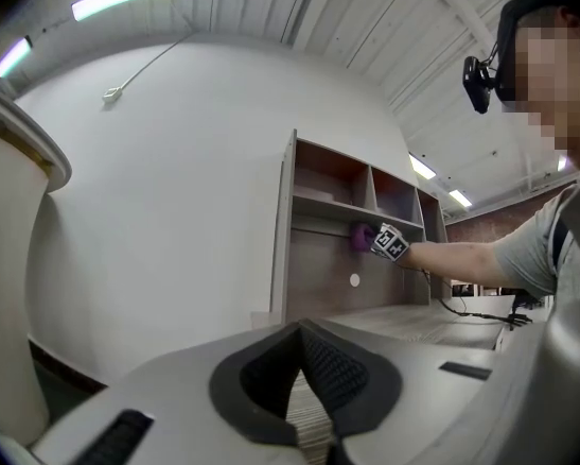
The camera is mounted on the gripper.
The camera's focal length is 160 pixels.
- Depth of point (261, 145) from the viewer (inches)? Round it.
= 24
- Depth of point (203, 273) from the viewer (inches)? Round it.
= 17
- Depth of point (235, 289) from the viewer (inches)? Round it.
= 17
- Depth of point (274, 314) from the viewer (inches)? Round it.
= 16
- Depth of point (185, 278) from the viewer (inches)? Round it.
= 16
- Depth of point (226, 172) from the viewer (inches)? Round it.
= 21
